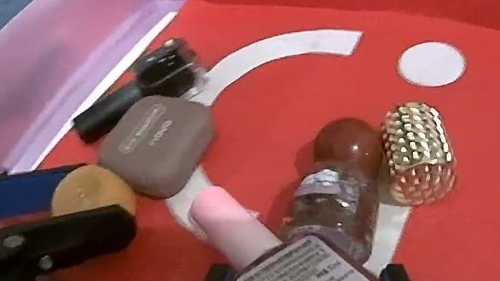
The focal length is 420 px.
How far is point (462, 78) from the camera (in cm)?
18.7
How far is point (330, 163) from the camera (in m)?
0.14
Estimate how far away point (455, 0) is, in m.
0.20
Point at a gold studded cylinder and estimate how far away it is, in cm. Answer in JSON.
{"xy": [419, 153], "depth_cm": 14.0}
